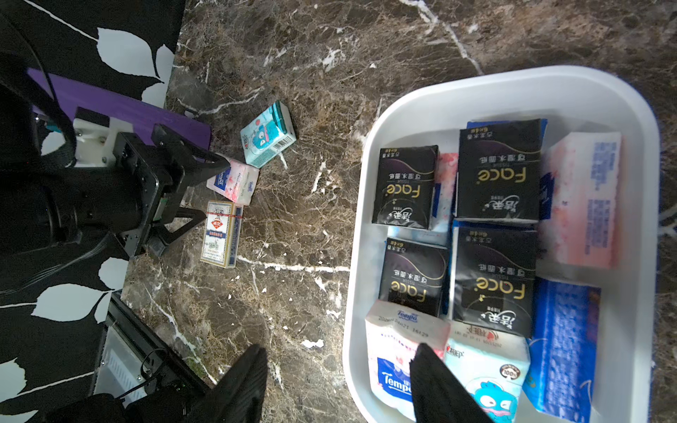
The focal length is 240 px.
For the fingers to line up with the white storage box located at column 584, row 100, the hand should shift 0.15 m to the right.
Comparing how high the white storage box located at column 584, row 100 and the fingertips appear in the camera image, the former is higher.
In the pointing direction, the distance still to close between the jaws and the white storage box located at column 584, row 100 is 0.10 m.
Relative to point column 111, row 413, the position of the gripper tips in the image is higher.
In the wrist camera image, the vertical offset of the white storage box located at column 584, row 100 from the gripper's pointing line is 0.08 m up.
